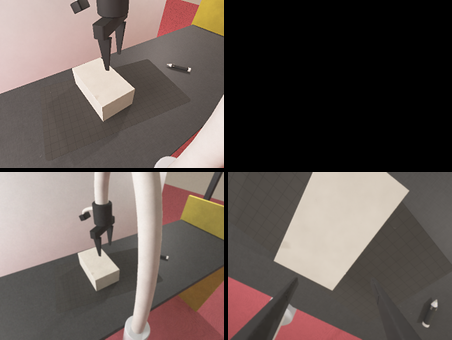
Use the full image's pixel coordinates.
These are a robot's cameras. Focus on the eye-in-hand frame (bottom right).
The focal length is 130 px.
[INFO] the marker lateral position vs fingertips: Right 263 millimeters.
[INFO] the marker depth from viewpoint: 359 millimeters.
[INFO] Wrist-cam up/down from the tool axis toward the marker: Down.
